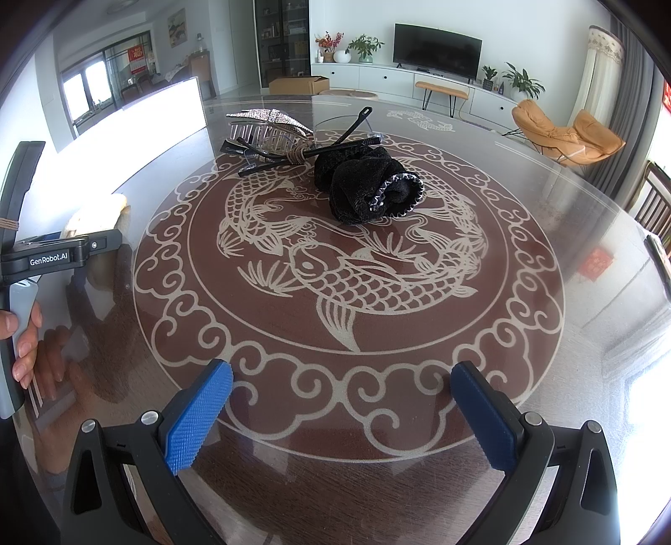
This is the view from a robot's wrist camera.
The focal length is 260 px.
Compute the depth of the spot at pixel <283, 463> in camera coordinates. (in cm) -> 9.0 centimeters.
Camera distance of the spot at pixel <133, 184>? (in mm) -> 243 millimeters.
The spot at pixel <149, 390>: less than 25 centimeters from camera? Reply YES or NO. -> YES.
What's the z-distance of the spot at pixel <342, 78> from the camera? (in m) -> 2.143 meters.
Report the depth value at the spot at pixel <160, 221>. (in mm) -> 186 millimeters.
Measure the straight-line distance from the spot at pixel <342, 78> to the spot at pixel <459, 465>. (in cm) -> 313.7 centimeters.
